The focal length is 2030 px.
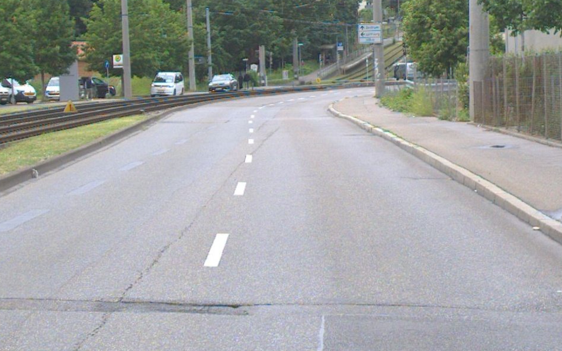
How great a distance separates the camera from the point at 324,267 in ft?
52.6

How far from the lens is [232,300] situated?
13.8 m

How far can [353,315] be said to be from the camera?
13.2 meters

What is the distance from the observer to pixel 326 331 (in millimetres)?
12193

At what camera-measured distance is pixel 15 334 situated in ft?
39.1

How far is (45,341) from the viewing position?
11687mm

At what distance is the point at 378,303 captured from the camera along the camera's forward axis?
13601 millimetres

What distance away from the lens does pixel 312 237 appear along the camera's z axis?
1884 centimetres
